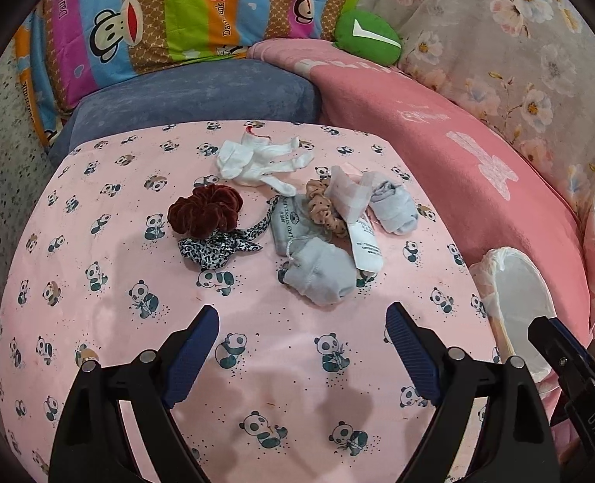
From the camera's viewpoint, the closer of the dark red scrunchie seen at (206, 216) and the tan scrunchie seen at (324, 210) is the dark red scrunchie.
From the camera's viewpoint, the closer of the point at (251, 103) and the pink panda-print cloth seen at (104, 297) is the pink panda-print cloth seen at (104, 297).
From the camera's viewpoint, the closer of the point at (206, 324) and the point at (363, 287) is the point at (206, 324).
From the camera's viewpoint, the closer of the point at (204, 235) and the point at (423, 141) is the point at (204, 235).
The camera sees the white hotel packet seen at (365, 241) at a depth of 0.219 meters.
